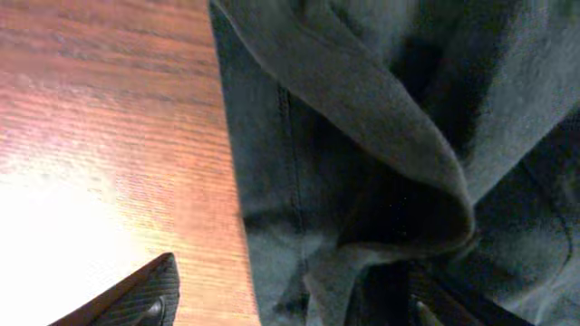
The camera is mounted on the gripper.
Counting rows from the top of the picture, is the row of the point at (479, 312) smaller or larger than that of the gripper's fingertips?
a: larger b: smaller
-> a
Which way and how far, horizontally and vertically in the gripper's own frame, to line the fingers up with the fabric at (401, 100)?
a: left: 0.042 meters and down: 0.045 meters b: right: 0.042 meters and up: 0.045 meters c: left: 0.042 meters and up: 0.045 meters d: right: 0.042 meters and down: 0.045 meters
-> b
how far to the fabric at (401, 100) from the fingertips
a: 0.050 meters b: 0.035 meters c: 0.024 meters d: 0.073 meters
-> d
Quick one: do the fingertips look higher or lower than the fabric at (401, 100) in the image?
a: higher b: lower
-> b
